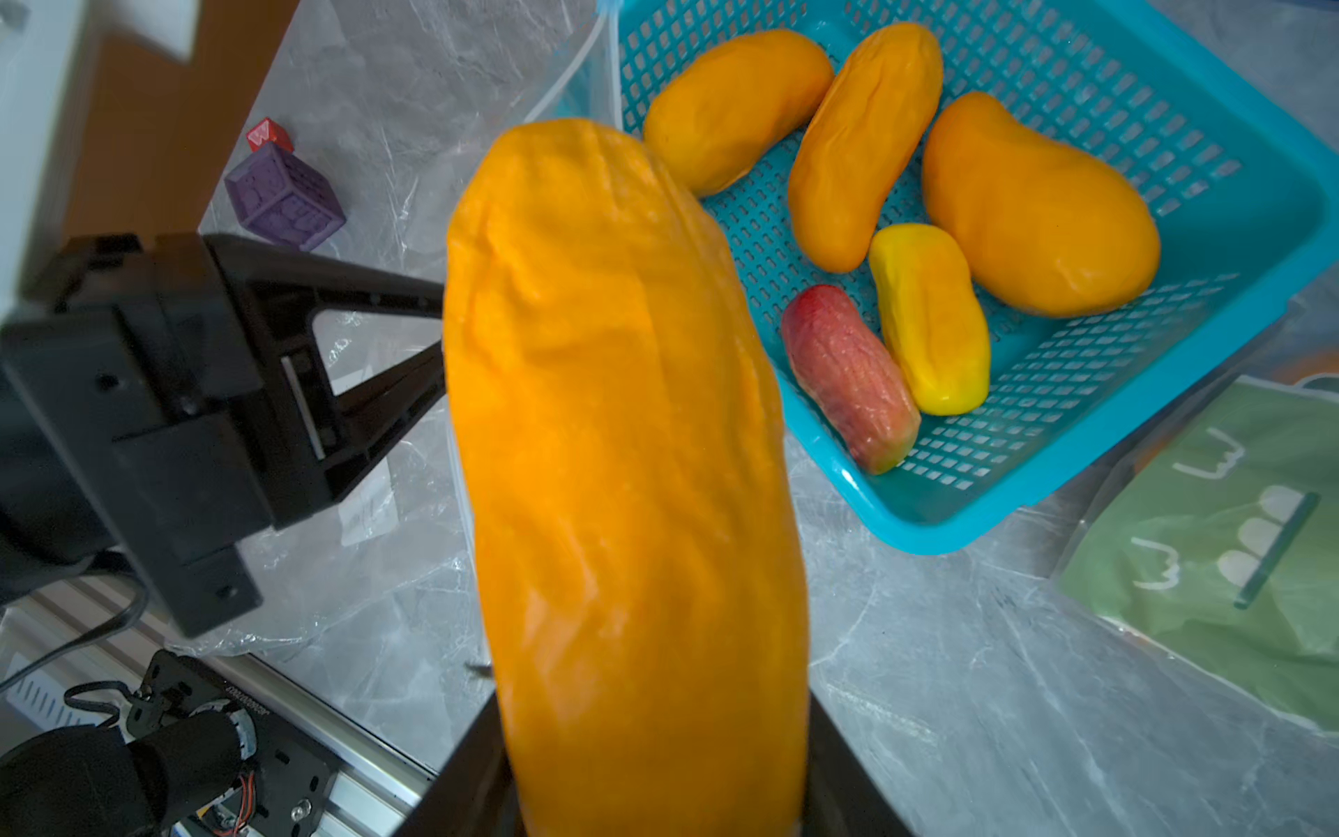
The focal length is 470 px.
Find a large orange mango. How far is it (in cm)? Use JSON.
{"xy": [616, 399], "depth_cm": 6.5}
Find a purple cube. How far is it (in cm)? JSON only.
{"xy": [281, 196], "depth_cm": 38.7}
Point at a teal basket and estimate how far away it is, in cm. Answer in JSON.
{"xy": [1095, 71], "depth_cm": 25.4}
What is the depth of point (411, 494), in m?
0.385
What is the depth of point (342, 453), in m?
0.133
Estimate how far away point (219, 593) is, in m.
0.097
